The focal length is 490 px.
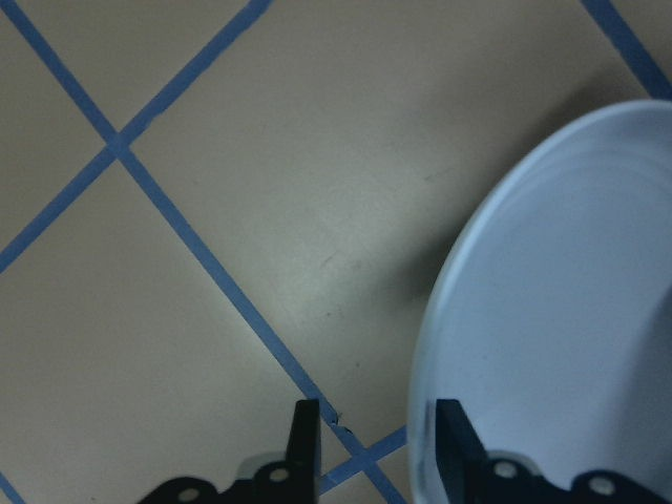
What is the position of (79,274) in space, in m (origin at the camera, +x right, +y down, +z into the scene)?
(-0.160, 0.013, 0.300)

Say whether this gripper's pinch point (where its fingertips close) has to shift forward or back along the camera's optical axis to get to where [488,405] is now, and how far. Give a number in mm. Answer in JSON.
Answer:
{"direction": "forward", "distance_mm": 25}

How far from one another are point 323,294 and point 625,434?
0.510ft

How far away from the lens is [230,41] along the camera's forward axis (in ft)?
0.84

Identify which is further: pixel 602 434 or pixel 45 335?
pixel 45 335

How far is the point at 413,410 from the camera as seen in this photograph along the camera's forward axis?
0.16 m

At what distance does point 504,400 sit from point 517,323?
30mm

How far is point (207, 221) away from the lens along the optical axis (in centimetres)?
27.8

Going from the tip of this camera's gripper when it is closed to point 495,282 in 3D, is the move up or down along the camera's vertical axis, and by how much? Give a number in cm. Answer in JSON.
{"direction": "up", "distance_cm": 4.7}

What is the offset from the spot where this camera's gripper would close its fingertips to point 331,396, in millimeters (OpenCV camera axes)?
(-17, 25, 123)

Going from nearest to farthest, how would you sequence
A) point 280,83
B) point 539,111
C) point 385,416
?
point 539,111 → point 280,83 → point 385,416

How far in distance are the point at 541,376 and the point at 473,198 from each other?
0.311 feet

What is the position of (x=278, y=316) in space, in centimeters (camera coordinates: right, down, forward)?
(-3.5, 3.6, 28.0)

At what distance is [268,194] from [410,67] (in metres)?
0.10

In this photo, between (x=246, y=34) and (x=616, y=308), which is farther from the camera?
(x=246, y=34)

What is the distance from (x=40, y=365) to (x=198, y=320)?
12.0 centimetres

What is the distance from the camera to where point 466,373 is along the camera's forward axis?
0.585 ft

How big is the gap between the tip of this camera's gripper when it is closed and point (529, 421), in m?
0.07

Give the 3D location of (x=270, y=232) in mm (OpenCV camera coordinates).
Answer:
(-38, -12, 272)

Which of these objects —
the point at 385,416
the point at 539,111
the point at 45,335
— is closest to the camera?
the point at 539,111

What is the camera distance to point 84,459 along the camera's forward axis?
0.33 metres

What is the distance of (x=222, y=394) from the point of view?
0.30m

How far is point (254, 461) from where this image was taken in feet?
0.98

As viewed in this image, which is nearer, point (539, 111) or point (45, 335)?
point (539, 111)

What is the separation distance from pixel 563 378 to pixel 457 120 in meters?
0.13

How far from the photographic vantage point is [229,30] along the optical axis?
256mm

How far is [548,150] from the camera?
15.1cm
